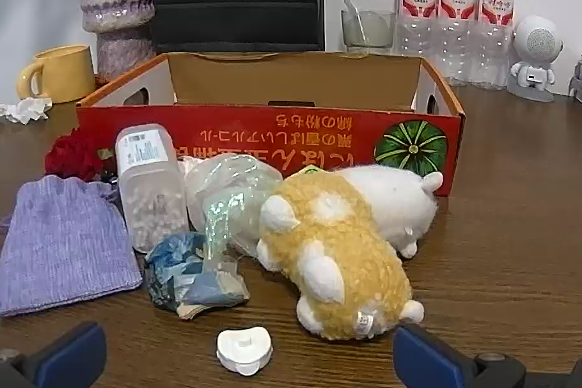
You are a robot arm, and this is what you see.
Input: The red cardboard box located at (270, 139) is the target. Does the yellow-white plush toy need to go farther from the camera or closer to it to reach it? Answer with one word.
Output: Farther
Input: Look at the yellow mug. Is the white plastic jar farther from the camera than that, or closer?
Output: Closer
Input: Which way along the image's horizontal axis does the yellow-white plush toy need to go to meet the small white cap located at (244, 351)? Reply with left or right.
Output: Left
